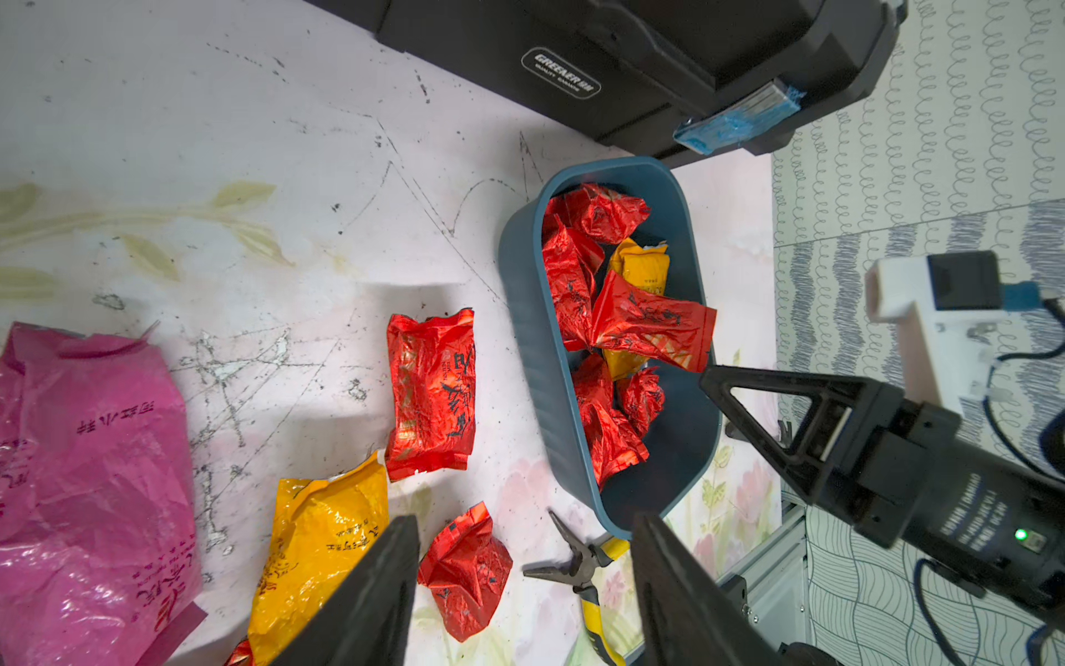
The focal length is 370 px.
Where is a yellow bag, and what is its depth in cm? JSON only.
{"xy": [330, 516], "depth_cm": 17.7}
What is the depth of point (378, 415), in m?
0.229
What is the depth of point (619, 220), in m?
0.280
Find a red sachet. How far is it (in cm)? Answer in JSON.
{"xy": [467, 563], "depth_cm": 21.8}
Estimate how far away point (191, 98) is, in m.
0.181
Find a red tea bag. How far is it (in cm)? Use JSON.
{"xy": [649, 324], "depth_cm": 27.0}
